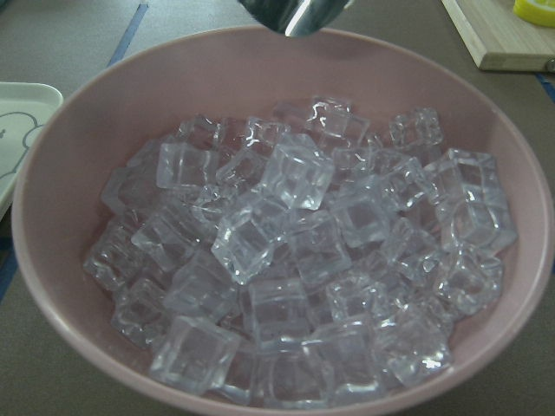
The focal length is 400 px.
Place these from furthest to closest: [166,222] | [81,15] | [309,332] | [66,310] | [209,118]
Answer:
[81,15], [209,118], [166,222], [309,332], [66,310]

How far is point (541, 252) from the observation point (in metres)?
0.137

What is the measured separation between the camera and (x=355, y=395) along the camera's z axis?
13.0 cm

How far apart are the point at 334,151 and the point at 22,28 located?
378mm

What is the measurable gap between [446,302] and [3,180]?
27.9cm

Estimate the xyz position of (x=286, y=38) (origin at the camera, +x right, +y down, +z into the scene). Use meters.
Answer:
(0.005, -0.094, 0.220)

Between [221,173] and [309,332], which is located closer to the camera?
[309,332]

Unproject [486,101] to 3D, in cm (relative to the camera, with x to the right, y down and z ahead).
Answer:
(9.4, -4.9, 18.0)

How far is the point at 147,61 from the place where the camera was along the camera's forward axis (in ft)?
0.674

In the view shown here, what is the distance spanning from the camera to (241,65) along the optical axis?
22.7 centimetres

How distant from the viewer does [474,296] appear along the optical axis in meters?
0.150

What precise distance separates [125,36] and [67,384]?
1.094 feet

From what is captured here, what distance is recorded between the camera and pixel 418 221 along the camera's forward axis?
19.0 cm

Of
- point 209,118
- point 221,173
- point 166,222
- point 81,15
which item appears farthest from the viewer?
point 81,15

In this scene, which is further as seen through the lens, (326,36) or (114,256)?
(326,36)

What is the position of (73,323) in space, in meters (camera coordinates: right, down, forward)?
(-0.059, 0.033, 0.116)

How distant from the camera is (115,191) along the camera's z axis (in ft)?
0.628

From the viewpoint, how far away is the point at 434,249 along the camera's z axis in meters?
0.173

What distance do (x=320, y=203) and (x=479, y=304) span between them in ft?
0.265

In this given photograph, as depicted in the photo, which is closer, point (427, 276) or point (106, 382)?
point (427, 276)

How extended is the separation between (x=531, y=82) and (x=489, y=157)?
0.832 ft

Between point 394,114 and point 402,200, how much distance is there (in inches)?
2.17

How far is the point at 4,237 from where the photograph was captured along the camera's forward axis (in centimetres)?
24.2
